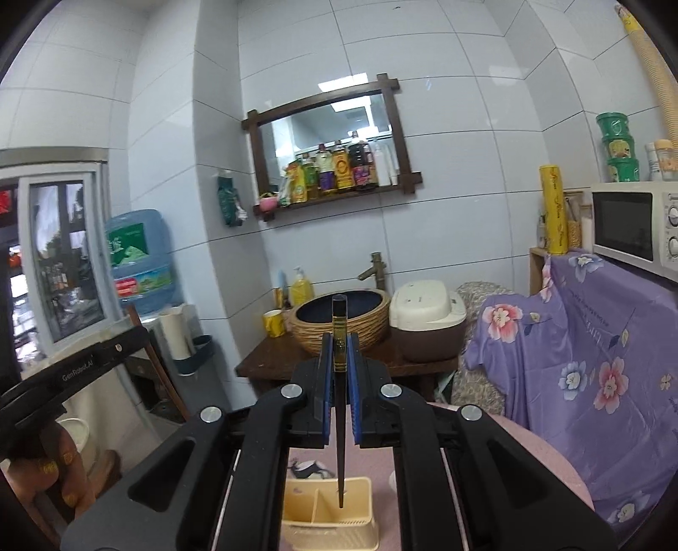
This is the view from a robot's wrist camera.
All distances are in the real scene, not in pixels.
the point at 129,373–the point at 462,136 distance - 1774 millimeters
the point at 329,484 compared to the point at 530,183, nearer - the point at 329,484
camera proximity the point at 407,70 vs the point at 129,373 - the point at 129,373
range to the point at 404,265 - 1137 millimeters
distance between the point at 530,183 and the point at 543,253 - 338 millimeters
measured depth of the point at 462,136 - 943 millimeters
